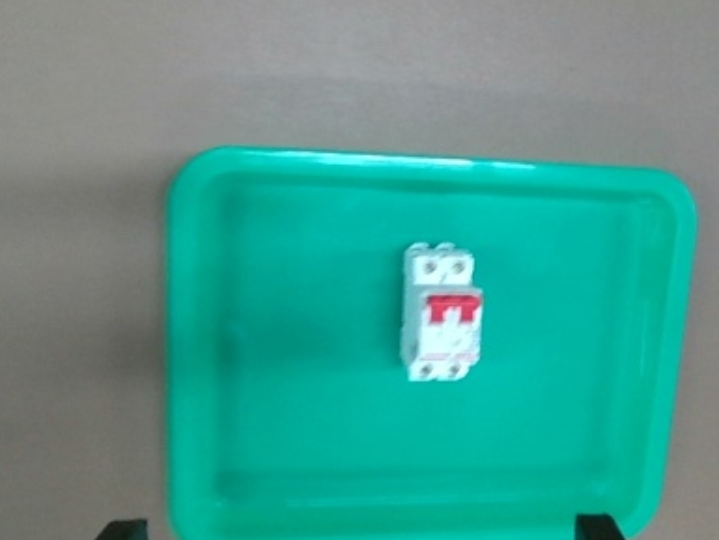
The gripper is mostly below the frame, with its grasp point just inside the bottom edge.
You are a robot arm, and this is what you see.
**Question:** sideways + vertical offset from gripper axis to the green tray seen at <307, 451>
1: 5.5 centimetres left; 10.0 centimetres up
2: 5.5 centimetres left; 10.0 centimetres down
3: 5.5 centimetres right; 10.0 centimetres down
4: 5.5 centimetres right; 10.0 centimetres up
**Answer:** 2

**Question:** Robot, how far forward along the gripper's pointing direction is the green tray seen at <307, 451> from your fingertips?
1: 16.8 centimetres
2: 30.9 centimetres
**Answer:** 2

